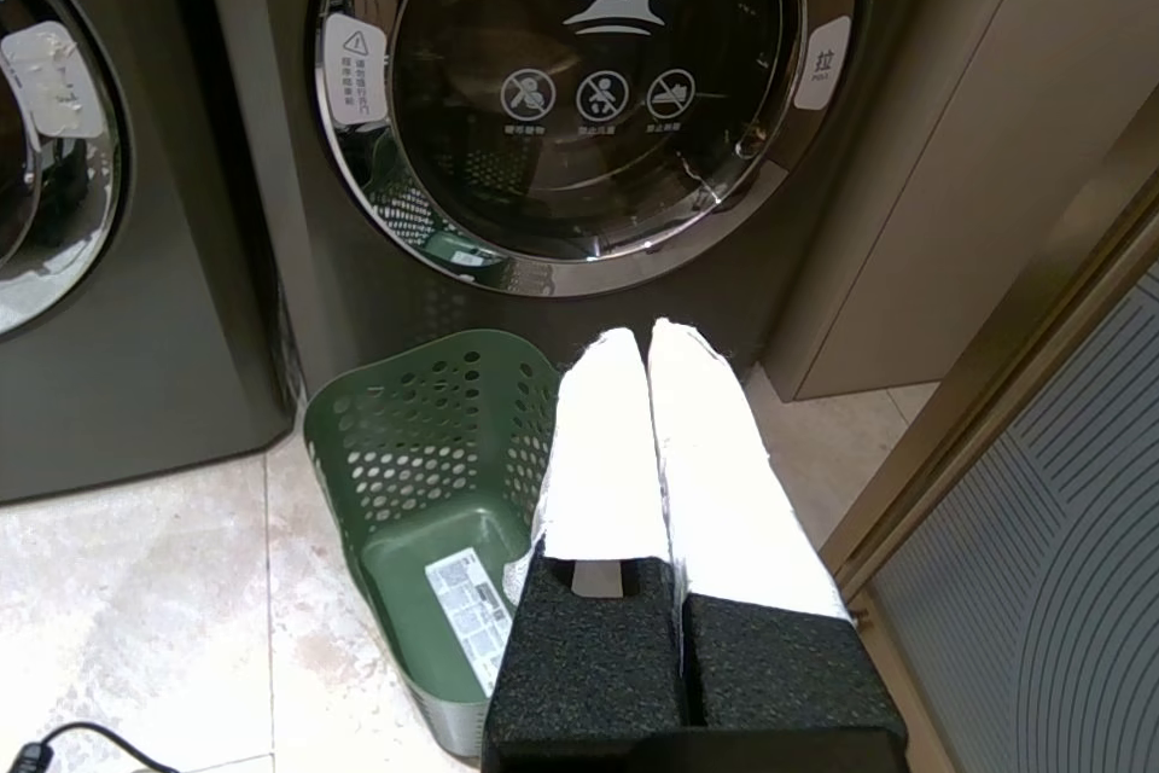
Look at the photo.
(1) What's the minimum gripper opening that fits around the white label at pixel x=42, y=52? Tell me briefly.
Solution: Looks like 59 mm.
(2) Next: the white sticker at pixel x=354, y=40 or the laundry basket, which is closer to the camera? Answer in a sentence.
Solution: It looks like the white sticker is nearer.
(3) What's the end-to-end length of the white sticker at pixel x=354, y=40? Answer in a sentence.
Solution: I'd put the white sticker at pixel x=354, y=40 at 91 mm.
